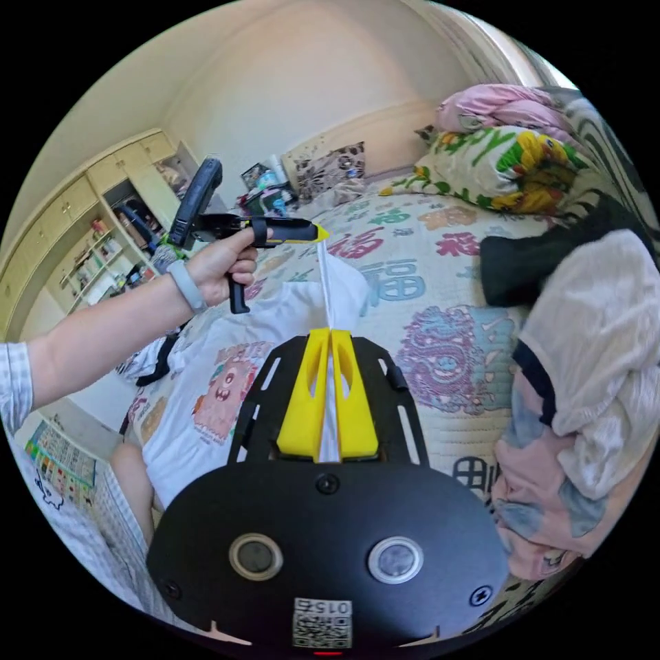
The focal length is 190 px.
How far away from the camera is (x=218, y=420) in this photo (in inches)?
11.74

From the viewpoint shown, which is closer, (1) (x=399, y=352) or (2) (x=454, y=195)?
(1) (x=399, y=352)

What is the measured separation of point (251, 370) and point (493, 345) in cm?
39.0

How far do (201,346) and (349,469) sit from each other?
2.169ft

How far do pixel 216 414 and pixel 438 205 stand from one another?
86.0 centimetres

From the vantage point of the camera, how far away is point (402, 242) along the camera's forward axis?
1.407 ft

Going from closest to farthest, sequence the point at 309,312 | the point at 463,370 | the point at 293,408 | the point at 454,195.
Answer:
the point at 293,408 → the point at 463,370 → the point at 309,312 → the point at 454,195

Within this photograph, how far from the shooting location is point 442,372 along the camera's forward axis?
0.202 metres

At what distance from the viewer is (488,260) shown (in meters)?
0.239

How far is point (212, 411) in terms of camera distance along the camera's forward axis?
1.051ft

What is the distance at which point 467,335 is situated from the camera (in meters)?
0.215

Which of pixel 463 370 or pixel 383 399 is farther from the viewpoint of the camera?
pixel 463 370

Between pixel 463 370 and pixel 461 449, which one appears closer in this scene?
pixel 461 449

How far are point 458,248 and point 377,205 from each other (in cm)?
56.0

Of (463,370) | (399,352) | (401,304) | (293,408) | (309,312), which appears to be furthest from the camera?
(309,312)

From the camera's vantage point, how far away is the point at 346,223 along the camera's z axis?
2.360 feet

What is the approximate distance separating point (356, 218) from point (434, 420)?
784 mm

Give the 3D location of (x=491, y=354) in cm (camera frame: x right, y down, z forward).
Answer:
(19.3, 2.3, 18.5)

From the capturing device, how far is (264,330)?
0.415 metres

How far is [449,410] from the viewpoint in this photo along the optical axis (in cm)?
17.3

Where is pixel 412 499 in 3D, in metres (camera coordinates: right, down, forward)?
(0.022, 0.045, 0.039)

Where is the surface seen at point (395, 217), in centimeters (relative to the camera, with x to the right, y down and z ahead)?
(21.6, -39.5, 56.0)

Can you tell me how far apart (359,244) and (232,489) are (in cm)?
57.0
